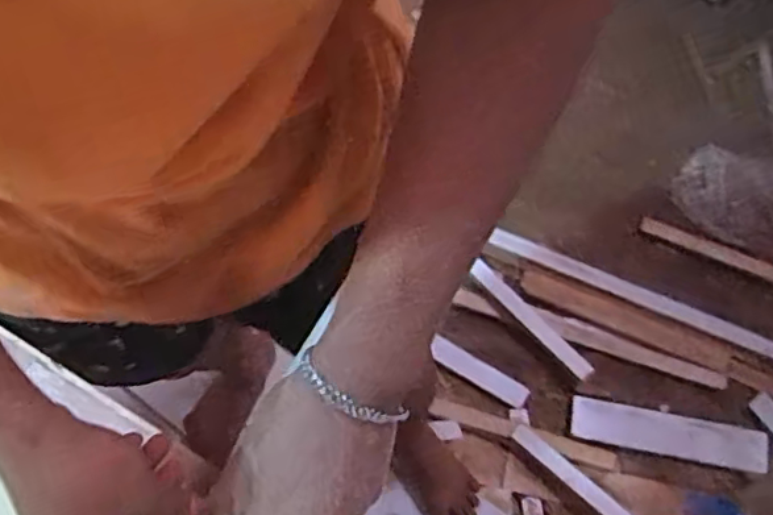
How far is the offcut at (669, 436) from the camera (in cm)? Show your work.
Endpoints: (570, 415), (768, 455)
Actual size ≈ 35.6 cm
Size in the image = √((768 − 570)² + (455 − 415)²) = 202 px
Focal length ≈ 750 px
Distance from the camera = focal length × actual size / size in the image = 750 × 35.6 / 202 = 132.2 cm
